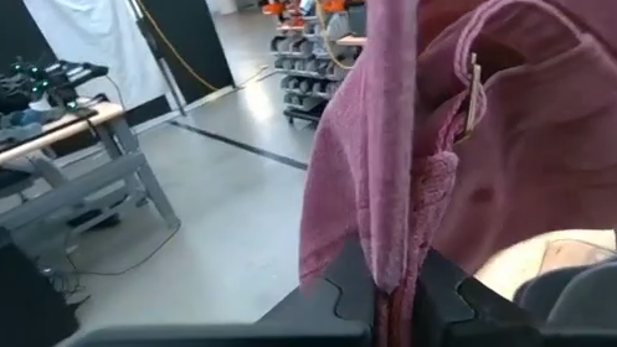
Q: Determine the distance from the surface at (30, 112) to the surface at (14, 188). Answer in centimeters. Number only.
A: 43.2
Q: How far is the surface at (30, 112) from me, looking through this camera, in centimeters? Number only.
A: 234.7
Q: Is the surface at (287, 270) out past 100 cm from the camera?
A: yes
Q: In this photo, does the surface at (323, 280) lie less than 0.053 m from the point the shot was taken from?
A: no
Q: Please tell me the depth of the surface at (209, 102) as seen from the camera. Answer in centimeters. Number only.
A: 529.1
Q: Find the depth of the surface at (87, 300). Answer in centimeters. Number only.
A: 234.2
